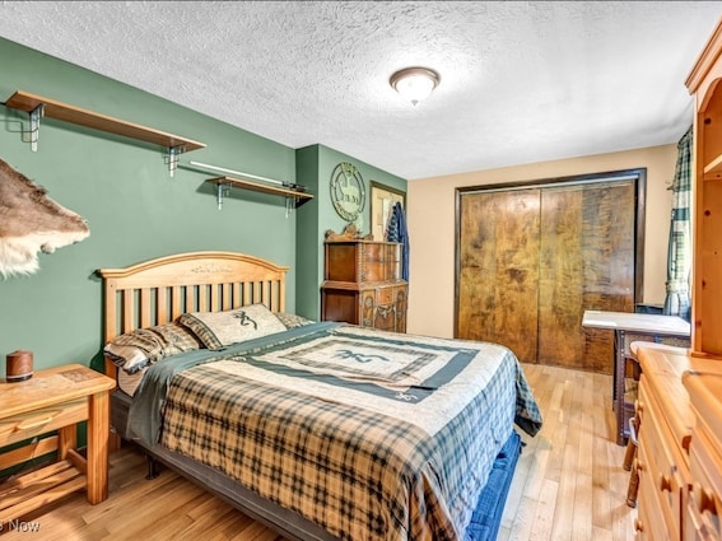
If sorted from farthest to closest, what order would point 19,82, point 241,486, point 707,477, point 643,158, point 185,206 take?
1. point 643,158
2. point 185,206
3. point 19,82
4. point 241,486
5. point 707,477

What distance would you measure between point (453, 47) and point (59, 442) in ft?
10.3

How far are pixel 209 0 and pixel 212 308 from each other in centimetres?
202

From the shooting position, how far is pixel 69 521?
169 cm

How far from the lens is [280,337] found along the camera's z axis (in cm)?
253

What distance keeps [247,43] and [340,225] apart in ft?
6.89

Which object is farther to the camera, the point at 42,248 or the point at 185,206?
the point at 185,206

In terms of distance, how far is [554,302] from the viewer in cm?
386

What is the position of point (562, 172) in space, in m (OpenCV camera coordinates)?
(2.27, -1.10, 3.76)

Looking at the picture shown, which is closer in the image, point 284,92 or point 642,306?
point 284,92

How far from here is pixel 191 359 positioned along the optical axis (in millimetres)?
1996

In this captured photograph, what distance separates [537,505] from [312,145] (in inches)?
130

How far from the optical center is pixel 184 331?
2324 millimetres

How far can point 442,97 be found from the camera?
2322 mm

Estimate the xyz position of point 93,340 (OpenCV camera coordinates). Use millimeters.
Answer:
(-1681, 443, 2237)

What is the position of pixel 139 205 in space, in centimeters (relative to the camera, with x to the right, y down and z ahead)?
(-152, -45, 243)

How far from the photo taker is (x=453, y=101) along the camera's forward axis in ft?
7.79

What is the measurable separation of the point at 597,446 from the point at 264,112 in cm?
337

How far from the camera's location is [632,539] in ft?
4.90

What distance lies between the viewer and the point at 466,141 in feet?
10.6

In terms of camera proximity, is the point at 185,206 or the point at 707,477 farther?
the point at 185,206

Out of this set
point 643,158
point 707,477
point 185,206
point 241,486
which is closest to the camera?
point 707,477

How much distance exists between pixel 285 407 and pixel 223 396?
1.20ft
